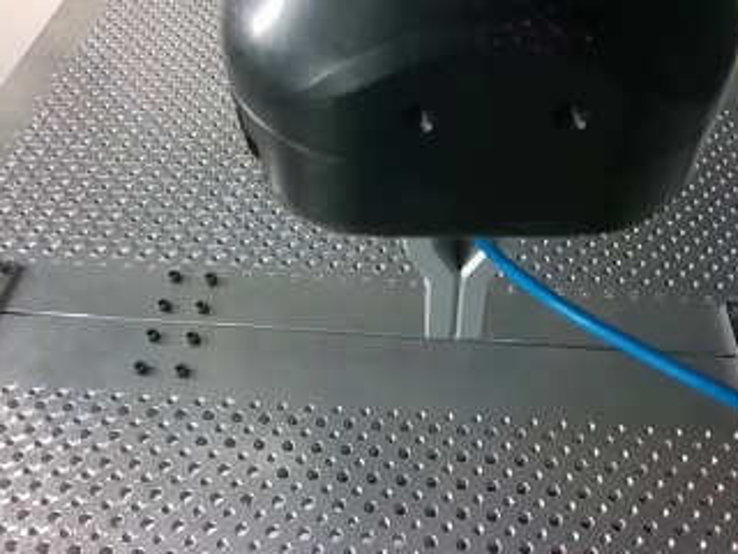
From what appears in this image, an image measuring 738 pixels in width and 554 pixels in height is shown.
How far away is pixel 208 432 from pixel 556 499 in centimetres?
24.1

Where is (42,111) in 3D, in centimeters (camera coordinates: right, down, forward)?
(-33.2, -16.8, 73.9)

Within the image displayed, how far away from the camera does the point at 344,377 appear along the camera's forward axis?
51.9 cm

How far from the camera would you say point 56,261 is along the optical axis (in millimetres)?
600

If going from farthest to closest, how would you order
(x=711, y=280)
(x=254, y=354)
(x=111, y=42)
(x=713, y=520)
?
(x=111, y=42), (x=711, y=280), (x=254, y=354), (x=713, y=520)

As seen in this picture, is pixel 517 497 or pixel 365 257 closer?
pixel 517 497

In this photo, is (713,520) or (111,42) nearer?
(713,520)

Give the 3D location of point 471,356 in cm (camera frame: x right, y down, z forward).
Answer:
(7.8, 6.1, 52.9)

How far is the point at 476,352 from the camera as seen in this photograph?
0.531 m

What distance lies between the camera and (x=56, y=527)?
1.476 feet

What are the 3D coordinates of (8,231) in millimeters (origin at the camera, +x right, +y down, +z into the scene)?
(-312, -39, 625)

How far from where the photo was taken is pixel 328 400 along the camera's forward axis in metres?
0.506

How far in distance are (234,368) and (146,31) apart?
49.7 cm

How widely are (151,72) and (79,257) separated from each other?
0.273 metres

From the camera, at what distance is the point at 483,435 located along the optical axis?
486 mm

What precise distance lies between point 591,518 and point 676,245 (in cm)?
26.9

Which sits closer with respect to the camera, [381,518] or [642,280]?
[381,518]

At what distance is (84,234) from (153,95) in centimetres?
20.4

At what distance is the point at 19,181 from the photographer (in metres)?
0.669

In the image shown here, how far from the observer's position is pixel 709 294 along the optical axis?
0.563 m

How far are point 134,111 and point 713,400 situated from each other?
603mm

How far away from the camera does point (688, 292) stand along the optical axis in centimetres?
56.5

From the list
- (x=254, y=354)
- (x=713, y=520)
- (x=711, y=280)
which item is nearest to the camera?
(x=713, y=520)
